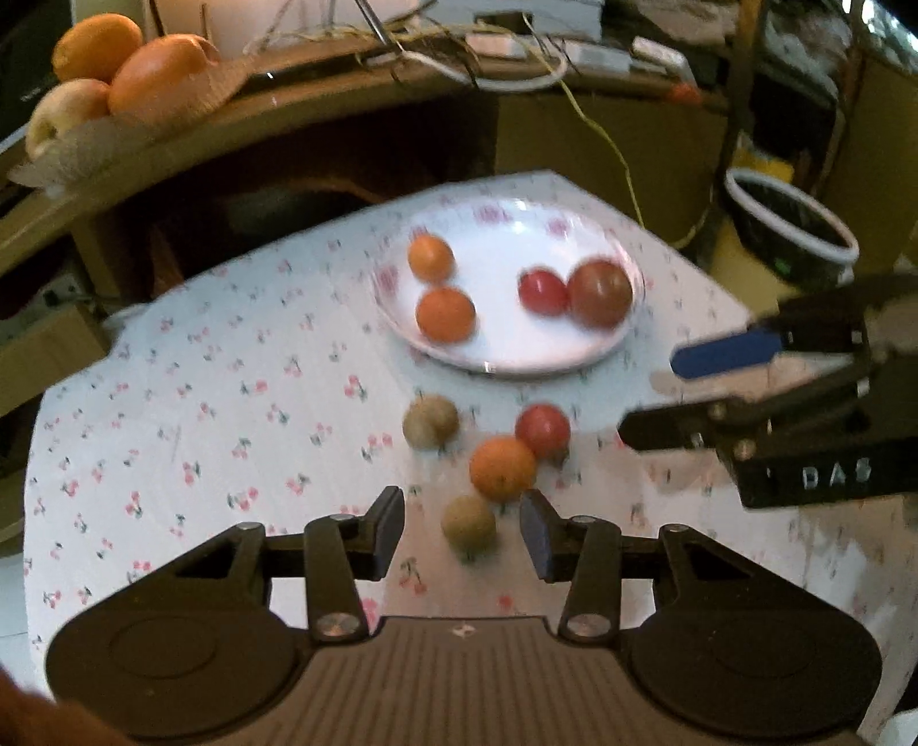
Question: How far should the jaws open to grab the small greenish-brown fruit, in centimeters?
Answer: 2.4 cm.

Question: Along the viewing direction, how far away is the small greenish-brown fruit, in centimeters?
Answer: 18.0 cm.

Question: How much distance lies between the red tomato at pixel (543, 431) and the cherry-print cloth at pixel (201, 402), point to point, in centimeters?
Answer: 21.1 cm.

